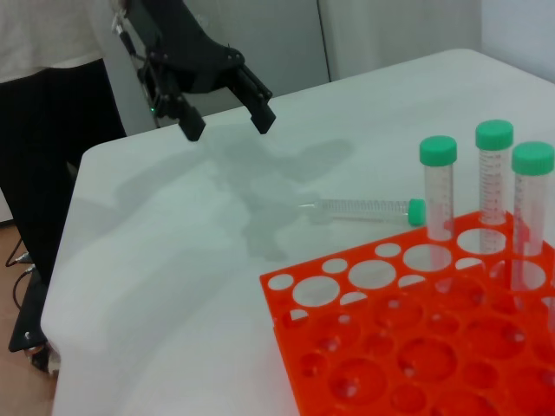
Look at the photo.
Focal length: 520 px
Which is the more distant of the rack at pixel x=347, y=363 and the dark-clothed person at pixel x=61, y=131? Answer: The dark-clothed person sits farther back.
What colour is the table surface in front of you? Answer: White
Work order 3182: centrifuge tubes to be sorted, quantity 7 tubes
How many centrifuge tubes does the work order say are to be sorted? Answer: The work order says 7 tubes are to be sorted.
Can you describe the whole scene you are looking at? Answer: A red rack with round holes sits on a white table, with capped clear tubes standing in it and another tube lying on the table nearby. A dark robotic gripper hangs over the far side of the table. Someone in dark trousers and a light top is partly visible at the left edge.
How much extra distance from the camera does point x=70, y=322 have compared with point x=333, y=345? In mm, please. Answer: 150 millimetres, approximately.
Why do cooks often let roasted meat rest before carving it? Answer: Resting helps the meat hold on to more of its juices when it is cut.
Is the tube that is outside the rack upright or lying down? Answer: Lying on its side
